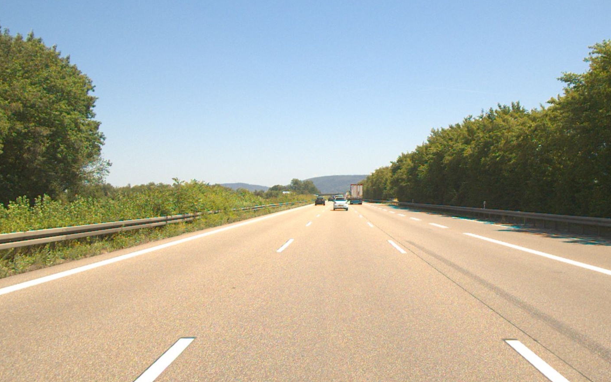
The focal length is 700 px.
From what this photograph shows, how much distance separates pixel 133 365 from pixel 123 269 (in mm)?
8541

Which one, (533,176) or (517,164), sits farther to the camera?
(517,164)

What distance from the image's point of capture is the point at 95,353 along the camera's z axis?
6.86 m

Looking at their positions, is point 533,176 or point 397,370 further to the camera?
point 533,176

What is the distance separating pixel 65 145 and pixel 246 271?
59.2m

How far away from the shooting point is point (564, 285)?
1197 centimetres

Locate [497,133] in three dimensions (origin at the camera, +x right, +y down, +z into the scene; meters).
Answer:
(14.80, -4.20, 53.24)

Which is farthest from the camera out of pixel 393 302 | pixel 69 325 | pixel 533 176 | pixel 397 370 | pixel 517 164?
pixel 517 164

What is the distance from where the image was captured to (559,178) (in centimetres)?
4180

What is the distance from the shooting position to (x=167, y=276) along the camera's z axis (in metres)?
13.4

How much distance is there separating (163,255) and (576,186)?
1149 inches

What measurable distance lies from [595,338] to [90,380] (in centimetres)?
515

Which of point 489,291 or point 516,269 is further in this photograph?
point 516,269

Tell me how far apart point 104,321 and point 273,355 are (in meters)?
2.84

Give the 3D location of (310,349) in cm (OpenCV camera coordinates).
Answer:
(5, 149, 693)

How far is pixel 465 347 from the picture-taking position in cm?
710

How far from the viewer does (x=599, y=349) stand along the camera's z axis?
6.92 metres

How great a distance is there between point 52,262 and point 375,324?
31.5 feet

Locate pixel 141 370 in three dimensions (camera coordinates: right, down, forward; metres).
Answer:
(-1.43, 1.50, 6.27)

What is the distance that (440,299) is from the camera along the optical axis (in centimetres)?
1038

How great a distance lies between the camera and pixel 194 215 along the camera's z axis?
3328 cm

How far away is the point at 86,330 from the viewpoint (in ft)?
26.5

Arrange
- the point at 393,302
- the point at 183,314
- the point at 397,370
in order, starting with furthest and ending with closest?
the point at 393,302 > the point at 183,314 > the point at 397,370
